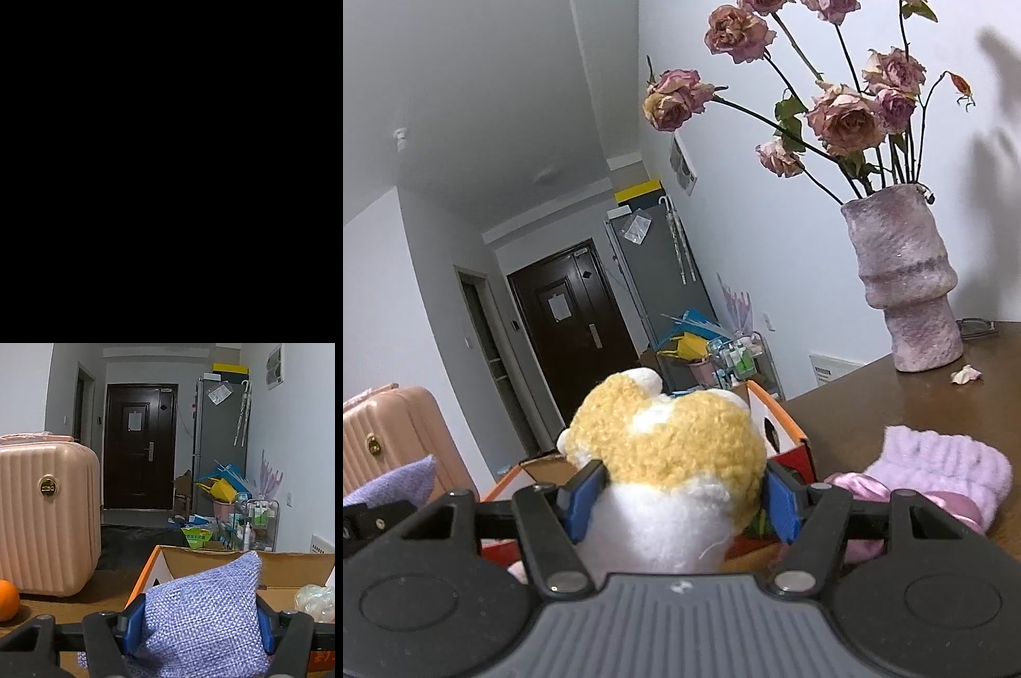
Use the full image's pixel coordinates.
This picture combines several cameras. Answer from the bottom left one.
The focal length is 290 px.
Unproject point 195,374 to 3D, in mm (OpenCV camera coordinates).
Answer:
(419, -2274, 4381)

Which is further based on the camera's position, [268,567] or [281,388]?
[281,388]

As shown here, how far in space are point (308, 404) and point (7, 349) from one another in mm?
2789

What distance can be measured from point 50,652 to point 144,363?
4953mm

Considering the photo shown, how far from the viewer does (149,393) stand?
4.474 m

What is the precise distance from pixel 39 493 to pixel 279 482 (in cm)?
190.5

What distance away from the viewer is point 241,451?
292.3cm

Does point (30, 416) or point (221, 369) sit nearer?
point (30, 416)

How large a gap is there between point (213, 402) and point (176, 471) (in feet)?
6.600

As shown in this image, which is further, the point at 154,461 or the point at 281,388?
the point at 154,461

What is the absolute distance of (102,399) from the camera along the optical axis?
4391mm

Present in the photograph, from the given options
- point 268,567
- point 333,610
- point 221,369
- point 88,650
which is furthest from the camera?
point 221,369

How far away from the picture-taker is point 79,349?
3.021 meters

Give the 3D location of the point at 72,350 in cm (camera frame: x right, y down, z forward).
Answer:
(-113.1, -183.9, 278.7)

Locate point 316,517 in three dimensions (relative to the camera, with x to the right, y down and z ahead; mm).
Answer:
(801, 28, 1395)

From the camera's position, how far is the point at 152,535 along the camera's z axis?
3.985ft

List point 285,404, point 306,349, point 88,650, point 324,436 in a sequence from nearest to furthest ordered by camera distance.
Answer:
point 88,650
point 324,436
point 306,349
point 285,404

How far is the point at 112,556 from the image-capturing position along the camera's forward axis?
1.217 m

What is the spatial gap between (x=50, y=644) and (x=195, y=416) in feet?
10.238

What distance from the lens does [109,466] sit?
470.6 centimetres

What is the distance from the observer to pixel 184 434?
15.179ft

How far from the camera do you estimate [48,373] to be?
231.8cm

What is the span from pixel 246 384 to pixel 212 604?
10.158 ft
